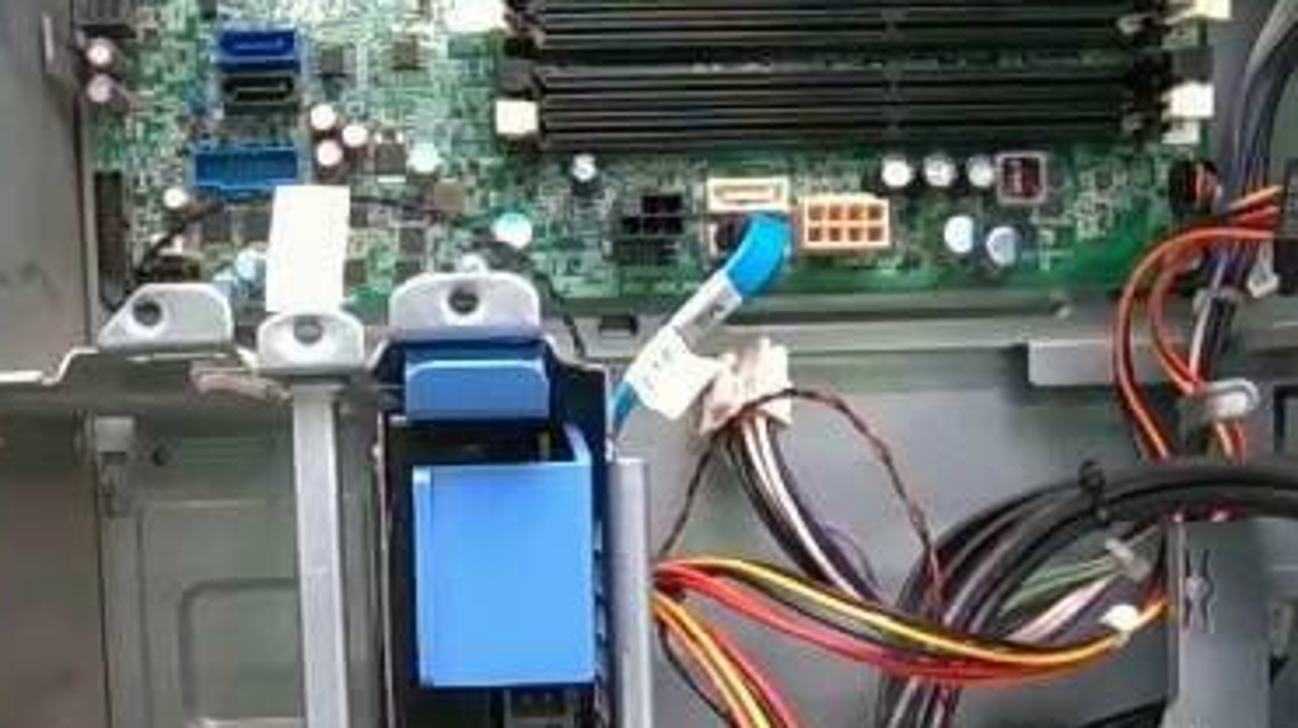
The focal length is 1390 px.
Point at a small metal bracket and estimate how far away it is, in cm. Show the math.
Position in the image: (453, 302)
Edges: (389, 308), (539, 304)
Size in the image = √((539 − 389)² + (308 − 304)²) = 150 px
Actual size ≈ 1.7 cm
Depth = focal length × actual size ÷ size in the image = 1390 × 1.7 ÷ 150 = 15.8 cm
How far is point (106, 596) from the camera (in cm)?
31.3
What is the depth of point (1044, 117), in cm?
29.7
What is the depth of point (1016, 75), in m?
0.296
